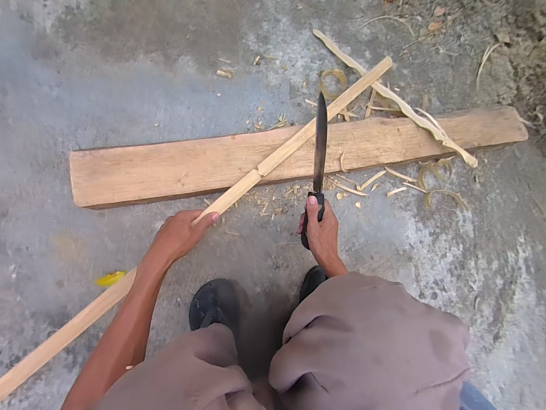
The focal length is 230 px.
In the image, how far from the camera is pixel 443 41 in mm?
676

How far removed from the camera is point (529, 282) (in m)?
0.676

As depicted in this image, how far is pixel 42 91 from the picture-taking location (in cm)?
50.0

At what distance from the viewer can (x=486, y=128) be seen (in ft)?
1.995

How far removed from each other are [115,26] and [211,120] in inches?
11.95

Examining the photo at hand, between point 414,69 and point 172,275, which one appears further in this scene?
point 414,69

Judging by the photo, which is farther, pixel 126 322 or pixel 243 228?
pixel 243 228

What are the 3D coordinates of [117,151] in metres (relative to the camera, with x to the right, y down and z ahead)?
(-0.319, -0.109, 0.469)

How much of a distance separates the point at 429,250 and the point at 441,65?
0.538 m

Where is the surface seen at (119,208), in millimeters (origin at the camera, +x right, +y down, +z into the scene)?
(-340, 7, 507)

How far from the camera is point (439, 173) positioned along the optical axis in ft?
2.118

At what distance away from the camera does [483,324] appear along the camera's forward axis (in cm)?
63.9

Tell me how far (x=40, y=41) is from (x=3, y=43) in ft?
0.231

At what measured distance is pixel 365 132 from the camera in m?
0.560

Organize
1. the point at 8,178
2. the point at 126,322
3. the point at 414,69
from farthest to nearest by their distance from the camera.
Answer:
the point at 414,69 > the point at 8,178 > the point at 126,322

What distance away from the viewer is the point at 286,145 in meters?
0.509

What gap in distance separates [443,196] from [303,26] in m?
0.606

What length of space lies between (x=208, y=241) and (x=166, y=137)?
0.265 metres

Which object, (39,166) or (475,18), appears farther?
(475,18)

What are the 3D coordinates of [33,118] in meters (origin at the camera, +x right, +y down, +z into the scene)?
(-0.514, -0.187, 0.492)

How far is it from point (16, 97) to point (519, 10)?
140.7 cm

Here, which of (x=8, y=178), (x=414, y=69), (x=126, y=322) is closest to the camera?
(x=126, y=322)

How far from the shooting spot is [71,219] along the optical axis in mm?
489
